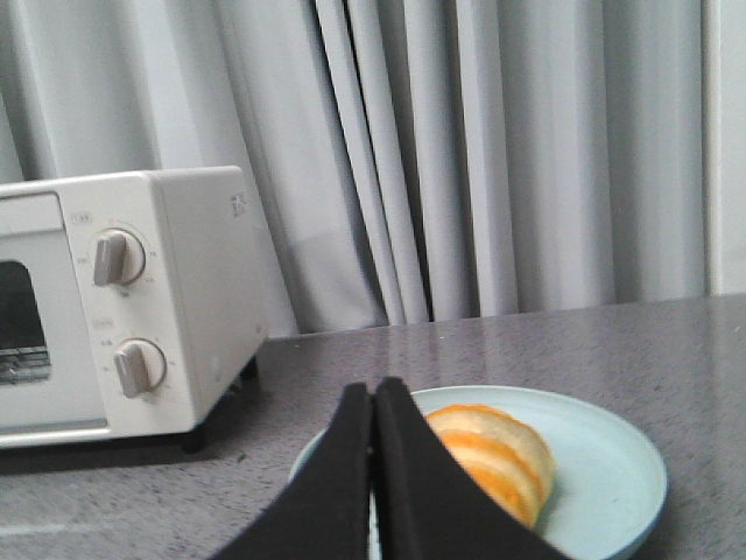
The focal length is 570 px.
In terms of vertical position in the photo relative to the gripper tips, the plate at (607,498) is further down.
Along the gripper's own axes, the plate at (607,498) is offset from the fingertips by 12cm to the right, 15cm down and 14cm forward.
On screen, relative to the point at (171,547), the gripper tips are higher.
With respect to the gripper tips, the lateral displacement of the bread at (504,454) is 7cm to the right.
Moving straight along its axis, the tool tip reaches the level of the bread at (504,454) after 14cm.
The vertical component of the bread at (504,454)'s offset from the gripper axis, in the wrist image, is 12cm down.
